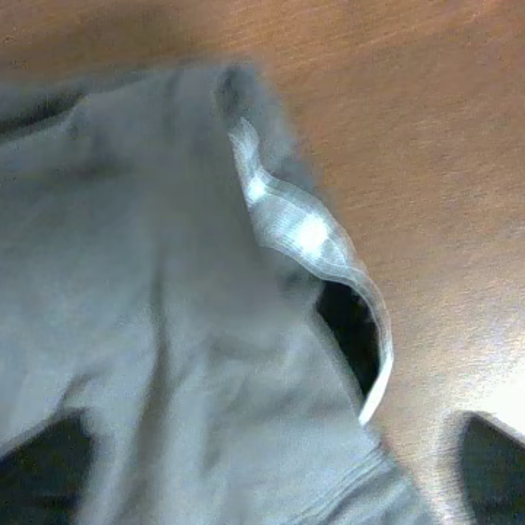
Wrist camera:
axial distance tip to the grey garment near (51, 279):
0.11m
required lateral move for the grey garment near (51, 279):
Left
